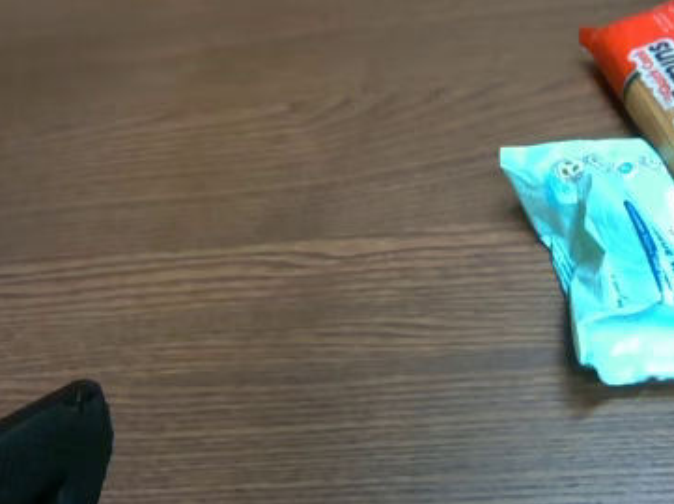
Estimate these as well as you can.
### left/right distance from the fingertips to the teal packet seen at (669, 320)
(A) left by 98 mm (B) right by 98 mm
B

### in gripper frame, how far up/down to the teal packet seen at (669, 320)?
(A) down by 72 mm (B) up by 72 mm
A

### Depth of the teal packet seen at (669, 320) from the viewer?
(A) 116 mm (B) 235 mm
B

